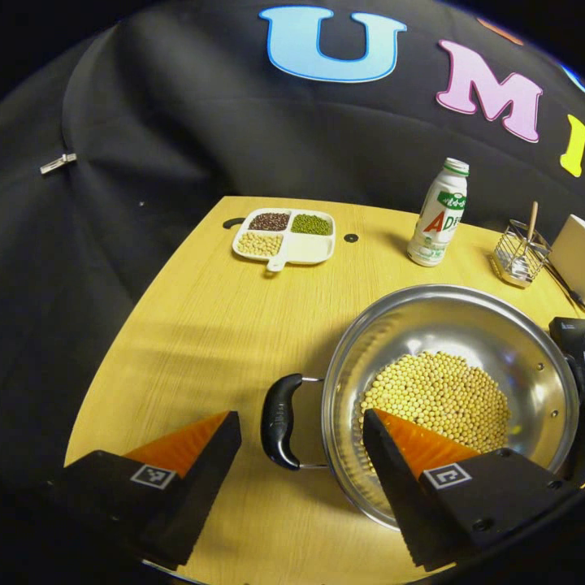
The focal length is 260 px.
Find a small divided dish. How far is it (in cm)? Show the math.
Pixel: (306, 249)
Endpoints: (233, 240), (334, 240)
Span in pixels = 334 - 233 = 101 px
Real span: about 16.4 cm
Depth = focal length * real span / span in pixels = 260 * 16.4 / 101 = 42.2 cm
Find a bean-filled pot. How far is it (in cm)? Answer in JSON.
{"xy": [433, 318], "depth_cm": 25.9}
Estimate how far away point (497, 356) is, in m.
0.25
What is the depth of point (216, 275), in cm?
36.3
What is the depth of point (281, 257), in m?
0.37
